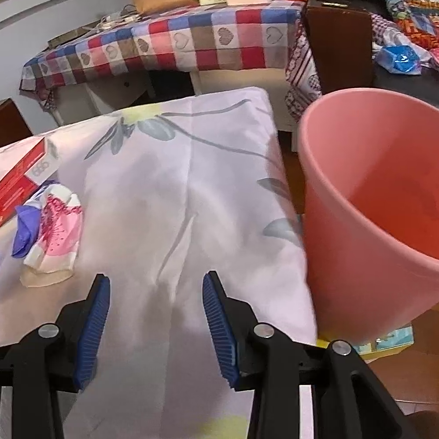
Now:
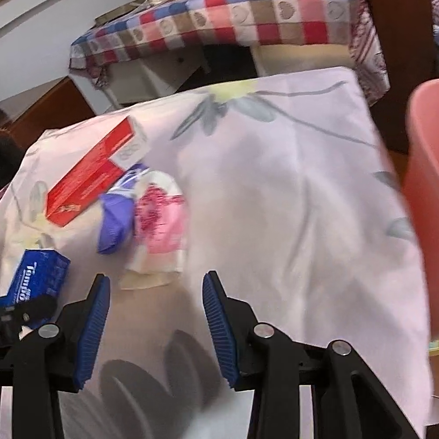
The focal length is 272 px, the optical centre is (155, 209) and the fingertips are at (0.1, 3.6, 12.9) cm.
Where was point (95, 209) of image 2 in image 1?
[14, 220]
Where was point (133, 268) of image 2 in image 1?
[33, 268]
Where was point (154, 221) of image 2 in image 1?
[51, 227]
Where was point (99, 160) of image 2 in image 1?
[17, 176]
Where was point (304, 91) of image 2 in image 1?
[207, 111]
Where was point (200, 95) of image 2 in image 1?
[114, 118]
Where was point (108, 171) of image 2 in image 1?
[25, 185]
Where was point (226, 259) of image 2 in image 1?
[111, 261]
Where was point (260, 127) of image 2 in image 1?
[158, 145]
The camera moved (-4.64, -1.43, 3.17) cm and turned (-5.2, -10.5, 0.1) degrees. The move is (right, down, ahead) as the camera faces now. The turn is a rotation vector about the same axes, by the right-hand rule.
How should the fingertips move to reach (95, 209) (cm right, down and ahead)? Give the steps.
Match in image 1: (14, 220)
Lens distortion: too large to triangulate
Depth ≈ 28.7 cm
Right of the camera = (x - centre x) × depth / focal length = (95 - 155) × 28.7 / 272 = -6.3 cm
Down from the camera = (y - centre y) × depth / focal length = (209 - 209) × 28.7 / 272 = 0.0 cm
From the fingertips = (right, down, depth) - fingertips = (-6.3, 0.0, 28.7) - (0.1, 3.6, 12.9) = (-6.4, -3.6, 15.8) cm
Between the fingers? no
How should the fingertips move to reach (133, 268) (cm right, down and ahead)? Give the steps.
Match in image 1: (33, 268)
Lens distortion: too large to triangulate
Depth ≈ 20.4 cm
Right of the camera = (x - centre x) × depth / focal length = (133 - 155) × 20.4 / 272 = -1.6 cm
Down from the camera = (y - centre y) × depth / focal length = (268 - 209) × 20.4 / 272 = 4.4 cm
From the fingertips = (right, down, depth) - fingertips = (-1.6, 4.4, 20.4) - (0.1, 3.6, 12.9) = (-1.7, 0.8, 7.5) cm
Between the fingers? no
